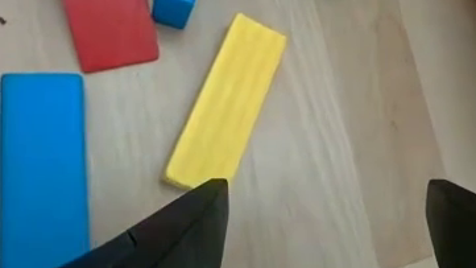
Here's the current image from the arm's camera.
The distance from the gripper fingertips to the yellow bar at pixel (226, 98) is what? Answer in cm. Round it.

7 cm

